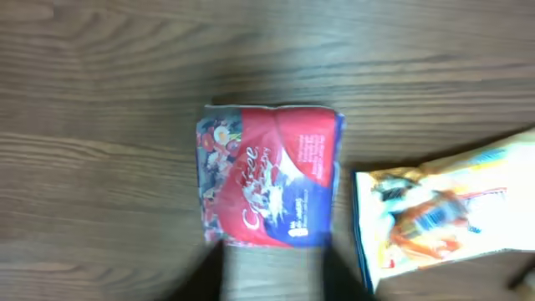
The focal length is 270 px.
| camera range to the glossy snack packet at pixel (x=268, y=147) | 22 centimetres |
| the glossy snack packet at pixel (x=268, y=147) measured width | 12 centimetres |
